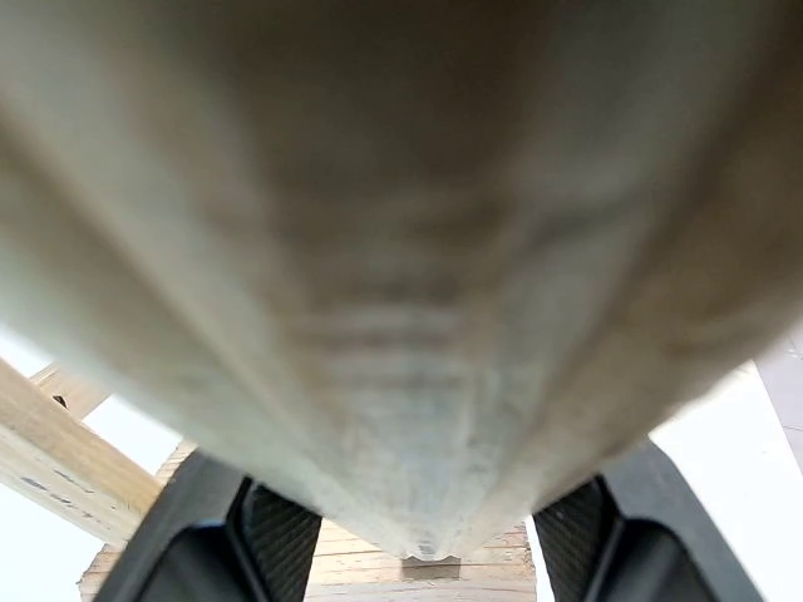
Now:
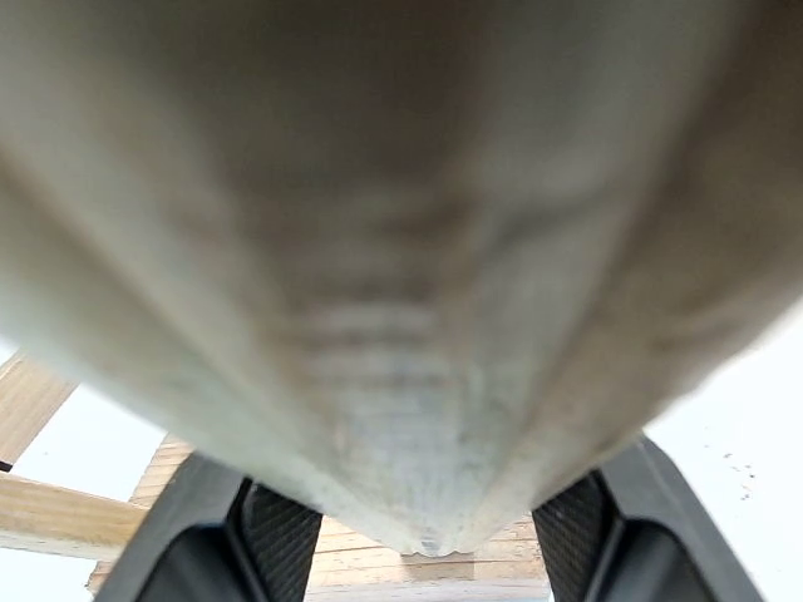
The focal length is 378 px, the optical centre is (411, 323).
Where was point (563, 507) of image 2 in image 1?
on the gripper
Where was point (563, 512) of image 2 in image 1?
on the gripper
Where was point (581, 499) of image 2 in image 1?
on the gripper
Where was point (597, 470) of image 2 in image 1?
on the gripper
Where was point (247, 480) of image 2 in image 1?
on the gripper
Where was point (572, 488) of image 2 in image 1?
on the gripper
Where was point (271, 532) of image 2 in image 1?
on the gripper
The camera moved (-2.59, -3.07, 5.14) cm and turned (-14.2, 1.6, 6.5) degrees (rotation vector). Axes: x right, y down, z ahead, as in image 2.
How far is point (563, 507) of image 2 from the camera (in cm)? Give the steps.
Match in image 1: it moves with the camera, so can't triangulate
Estimated depth ≈ 6.7 cm
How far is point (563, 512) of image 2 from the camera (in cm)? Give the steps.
Match in image 1: it moves with the camera, so can't triangulate
Estimated depth ≈ 6.7 cm
